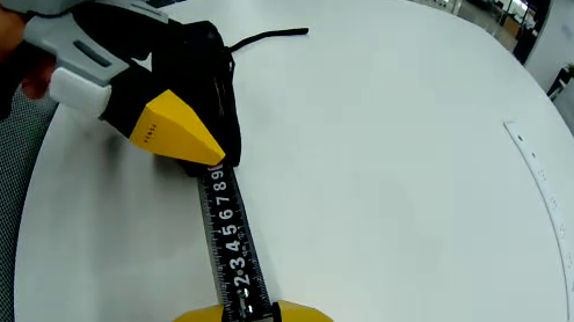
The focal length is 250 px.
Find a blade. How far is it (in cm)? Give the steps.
Position in the image: (232, 239)
Opposite edges: (211, 249), (251, 238)
Span in the image = √((251 - 211)² + (249 - 238)²) = 41 px
Actual span ≈ 2.2 cm
Depth = focal length × actual span / span in the image = 250 × 2.2 / 41 = 13.4 cm
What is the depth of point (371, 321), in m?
0.11
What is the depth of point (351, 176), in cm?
15.9
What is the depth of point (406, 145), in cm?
17.0
